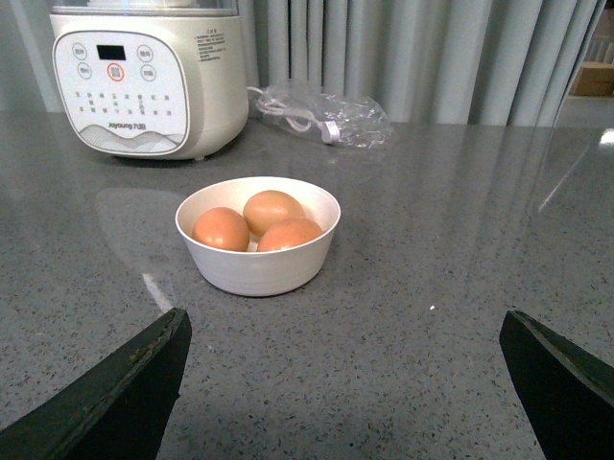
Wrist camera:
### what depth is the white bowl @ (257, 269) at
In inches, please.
9.5

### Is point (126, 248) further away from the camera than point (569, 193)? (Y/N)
N.

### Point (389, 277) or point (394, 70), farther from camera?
point (394, 70)

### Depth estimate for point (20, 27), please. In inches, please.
25.4

